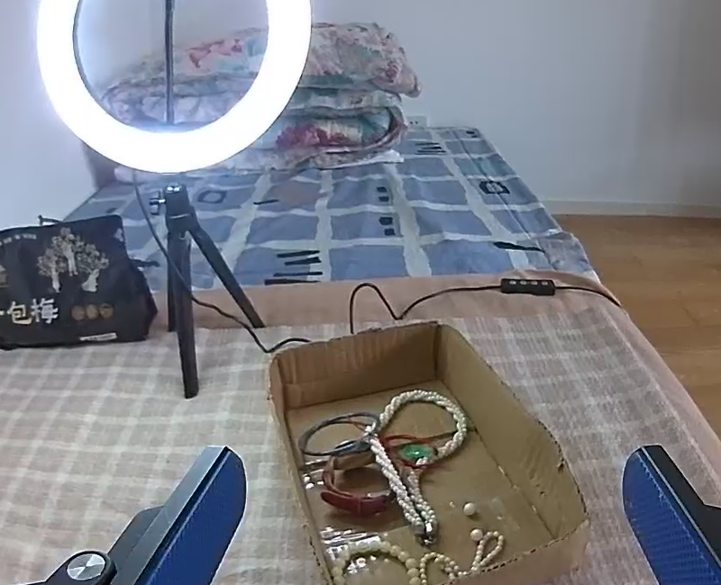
How much distance separates the camera from the point at x=700, y=144 in m?
1.663 m.
What's the spatial distance between the point at x=258, y=542 and the point at x=210, y=499 in m?
0.306 m.
What's the spatial distance between the point at x=533, y=433 and the point at x=700, y=144 in m?
1.793 m.
Can you measure the point at x=577, y=476 to the point at x=668, y=490 in m?
0.355 m.
Would you say the point at x=668, y=490 lies more than 0.04 m from where the camera is?
Yes.
Camera-to-point at x=577, y=476 range in m?
0.399 m.
Tell me by how much the point at x=258, y=542 is farther from the camera than the point at x=210, y=499. In m, please.
0.269 m.
